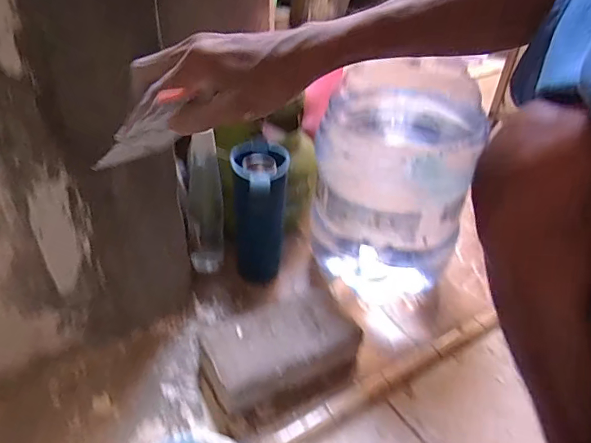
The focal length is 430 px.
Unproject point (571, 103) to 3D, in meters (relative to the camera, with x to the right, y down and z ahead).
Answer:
(0.165, -0.072, 0.272)

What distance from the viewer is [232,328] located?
0.594 m

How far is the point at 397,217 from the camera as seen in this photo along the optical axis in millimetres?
614

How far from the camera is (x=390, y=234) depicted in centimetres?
63.0

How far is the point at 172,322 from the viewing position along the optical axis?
2.188ft

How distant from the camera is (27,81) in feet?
1.287

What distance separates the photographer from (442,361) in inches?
25.97

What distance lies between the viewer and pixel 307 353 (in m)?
0.576

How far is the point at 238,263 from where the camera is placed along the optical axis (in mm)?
768

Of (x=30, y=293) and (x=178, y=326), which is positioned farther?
(x=178, y=326)

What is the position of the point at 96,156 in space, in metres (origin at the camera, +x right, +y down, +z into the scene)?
(-0.225, -0.074, 0.466)

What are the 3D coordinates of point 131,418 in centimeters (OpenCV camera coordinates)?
(-21.1, 25.3, 54.4)

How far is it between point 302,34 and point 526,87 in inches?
6.73

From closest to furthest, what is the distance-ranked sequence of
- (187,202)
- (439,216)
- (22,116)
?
(22,116) < (439,216) < (187,202)

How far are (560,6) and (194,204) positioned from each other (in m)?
0.544

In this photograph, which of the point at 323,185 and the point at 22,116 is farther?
the point at 323,185

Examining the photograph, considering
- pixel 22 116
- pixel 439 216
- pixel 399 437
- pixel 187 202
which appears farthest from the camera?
pixel 187 202

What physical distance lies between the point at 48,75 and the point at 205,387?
0.434m

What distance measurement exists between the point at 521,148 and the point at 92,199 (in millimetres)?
445

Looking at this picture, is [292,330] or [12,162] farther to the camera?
[292,330]

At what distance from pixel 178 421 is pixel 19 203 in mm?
329

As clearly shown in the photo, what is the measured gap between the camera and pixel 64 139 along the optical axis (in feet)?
1.434

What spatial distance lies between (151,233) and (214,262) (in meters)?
0.193
